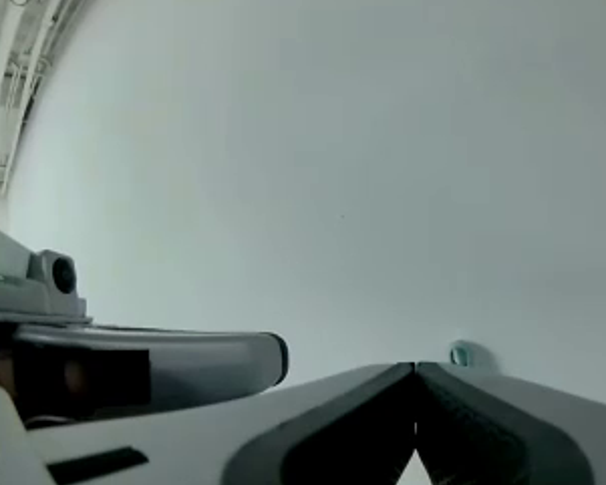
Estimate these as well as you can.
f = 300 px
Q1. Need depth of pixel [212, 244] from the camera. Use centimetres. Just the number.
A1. 47.1

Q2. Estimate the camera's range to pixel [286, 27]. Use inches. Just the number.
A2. 14.3

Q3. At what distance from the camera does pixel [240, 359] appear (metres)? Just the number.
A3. 0.118

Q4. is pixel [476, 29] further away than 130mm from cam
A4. yes

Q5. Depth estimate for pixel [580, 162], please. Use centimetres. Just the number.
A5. 16.7

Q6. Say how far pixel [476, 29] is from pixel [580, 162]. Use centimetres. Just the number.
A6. 16.4

